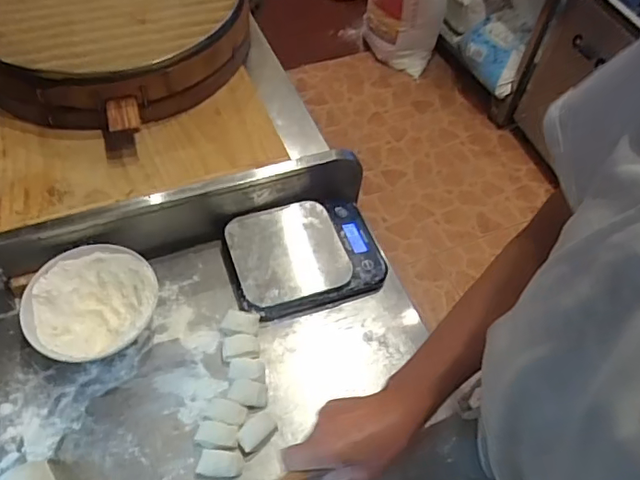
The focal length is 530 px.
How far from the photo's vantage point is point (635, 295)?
10.36 inches

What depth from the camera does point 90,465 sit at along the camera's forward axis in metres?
0.54

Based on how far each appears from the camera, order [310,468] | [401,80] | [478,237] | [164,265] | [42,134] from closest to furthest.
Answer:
1. [310,468]
2. [164,265]
3. [42,134]
4. [478,237]
5. [401,80]

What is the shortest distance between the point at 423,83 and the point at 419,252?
0.78 meters

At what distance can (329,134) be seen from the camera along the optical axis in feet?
6.01

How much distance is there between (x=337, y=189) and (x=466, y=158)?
1.18 m

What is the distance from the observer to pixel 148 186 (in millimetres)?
775

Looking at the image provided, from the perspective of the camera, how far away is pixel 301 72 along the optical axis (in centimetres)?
204.2

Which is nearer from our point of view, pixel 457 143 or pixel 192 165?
pixel 192 165

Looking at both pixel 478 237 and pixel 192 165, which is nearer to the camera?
pixel 192 165

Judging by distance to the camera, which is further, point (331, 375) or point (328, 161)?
point (328, 161)

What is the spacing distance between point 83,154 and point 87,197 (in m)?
0.10

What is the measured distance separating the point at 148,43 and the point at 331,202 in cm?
42.3

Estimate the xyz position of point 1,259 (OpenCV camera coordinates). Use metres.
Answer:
(-0.374, 0.023, 0.606)

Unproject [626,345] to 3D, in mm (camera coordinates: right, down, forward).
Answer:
(152, 53, 265)

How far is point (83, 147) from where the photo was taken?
2.628 feet

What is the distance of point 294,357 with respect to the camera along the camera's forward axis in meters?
0.63

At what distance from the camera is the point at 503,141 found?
72.11 inches

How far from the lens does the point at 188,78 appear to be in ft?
2.71

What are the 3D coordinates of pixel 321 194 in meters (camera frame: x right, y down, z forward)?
(0.002, -0.063, 0.747)

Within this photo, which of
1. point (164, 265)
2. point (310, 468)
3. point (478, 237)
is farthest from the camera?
point (478, 237)

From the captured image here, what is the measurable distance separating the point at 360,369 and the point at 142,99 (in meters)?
0.52

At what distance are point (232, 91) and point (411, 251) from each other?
0.86 metres
